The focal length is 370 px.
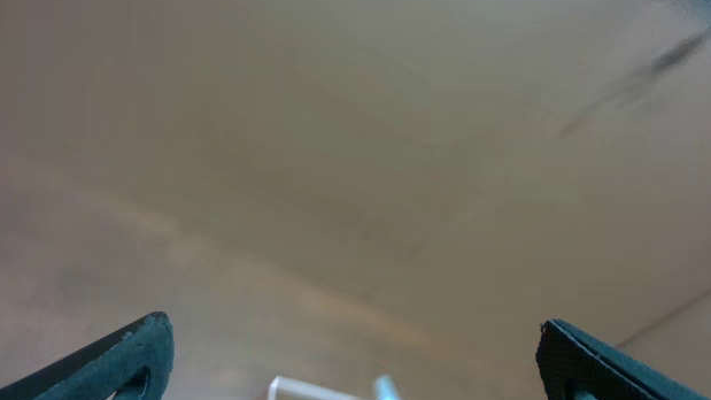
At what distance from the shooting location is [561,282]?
0.835 metres

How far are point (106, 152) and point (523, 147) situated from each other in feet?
2.316

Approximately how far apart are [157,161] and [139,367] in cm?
63.3

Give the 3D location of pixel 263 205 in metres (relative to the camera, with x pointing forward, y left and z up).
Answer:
(0.692, 0.170, -0.009)

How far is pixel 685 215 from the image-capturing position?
28.75 inches

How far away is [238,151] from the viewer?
62.8cm

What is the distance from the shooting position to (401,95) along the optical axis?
0.579 meters

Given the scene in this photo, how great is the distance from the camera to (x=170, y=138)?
611 millimetres

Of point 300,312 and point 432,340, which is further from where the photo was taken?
point 432,340

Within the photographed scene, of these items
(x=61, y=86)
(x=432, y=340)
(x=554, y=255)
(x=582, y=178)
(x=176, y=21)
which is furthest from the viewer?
(x=432, y=340)

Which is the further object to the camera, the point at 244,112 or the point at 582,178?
the point at 582,178

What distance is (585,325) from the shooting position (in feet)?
3.045

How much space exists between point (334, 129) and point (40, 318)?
1.550 ft

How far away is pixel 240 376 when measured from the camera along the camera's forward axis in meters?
0.563

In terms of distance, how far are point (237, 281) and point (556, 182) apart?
0.615 meters

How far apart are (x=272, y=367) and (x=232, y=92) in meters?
0.440

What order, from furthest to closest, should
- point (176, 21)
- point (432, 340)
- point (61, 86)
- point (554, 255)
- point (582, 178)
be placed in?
1. point (432, 340)
2. point (554, 255)
3. point (582, 178)
4. point (61, 86)
5. point (176, 21)

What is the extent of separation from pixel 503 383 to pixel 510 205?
50.3 cm

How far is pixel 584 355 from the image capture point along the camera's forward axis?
76mm

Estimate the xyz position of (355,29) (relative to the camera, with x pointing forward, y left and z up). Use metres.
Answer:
(0.522, 0.000, 0.239)

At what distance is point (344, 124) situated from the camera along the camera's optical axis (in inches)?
23.81

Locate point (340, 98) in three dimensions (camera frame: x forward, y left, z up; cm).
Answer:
(57.9, 2.3, 15.8)

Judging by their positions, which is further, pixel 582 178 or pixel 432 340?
pixel 432 340
